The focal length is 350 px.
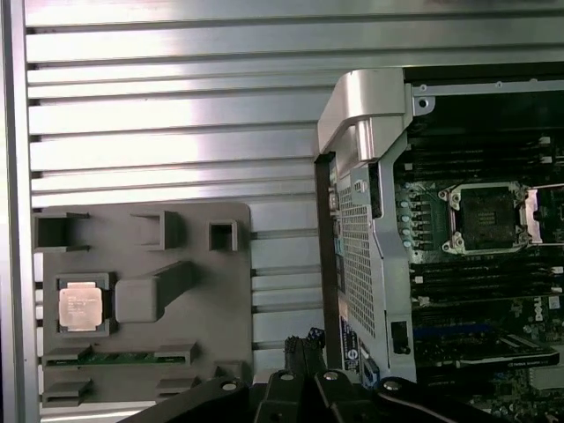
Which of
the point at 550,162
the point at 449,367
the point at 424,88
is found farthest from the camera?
the point at 550,162

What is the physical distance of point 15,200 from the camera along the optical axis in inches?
14.74

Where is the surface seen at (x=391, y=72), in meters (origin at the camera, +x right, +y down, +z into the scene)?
(0.069, -0.089, 0.216)

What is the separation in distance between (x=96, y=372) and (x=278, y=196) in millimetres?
268

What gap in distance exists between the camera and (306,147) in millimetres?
385

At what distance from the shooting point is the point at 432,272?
365mm

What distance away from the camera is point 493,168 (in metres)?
0.370

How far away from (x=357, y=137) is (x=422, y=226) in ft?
0.585

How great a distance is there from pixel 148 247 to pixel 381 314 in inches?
8.80

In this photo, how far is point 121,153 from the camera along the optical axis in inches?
14.93

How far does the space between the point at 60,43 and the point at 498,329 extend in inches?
22.07

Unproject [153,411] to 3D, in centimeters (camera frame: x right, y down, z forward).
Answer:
(-3.4, 5.3, 9.3)

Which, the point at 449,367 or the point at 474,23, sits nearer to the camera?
the point at 449,367

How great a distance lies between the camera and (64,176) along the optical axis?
377 millimetres

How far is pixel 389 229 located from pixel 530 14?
36.1 cm

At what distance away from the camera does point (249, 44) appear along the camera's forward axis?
38.6 cm

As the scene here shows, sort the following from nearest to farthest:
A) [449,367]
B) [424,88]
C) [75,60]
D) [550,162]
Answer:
1. [424,88]
2. [449,367]
3. [550,162]
4. [75,60]

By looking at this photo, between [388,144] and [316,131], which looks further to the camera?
[316,131]

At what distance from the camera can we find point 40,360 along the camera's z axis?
0.370m

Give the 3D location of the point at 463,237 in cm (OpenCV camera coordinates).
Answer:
(19.2, 2.2, 36.5)

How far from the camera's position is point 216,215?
37.6 cm

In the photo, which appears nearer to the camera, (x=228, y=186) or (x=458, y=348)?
(x=458, y=348)

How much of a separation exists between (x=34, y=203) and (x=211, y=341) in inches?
9.60
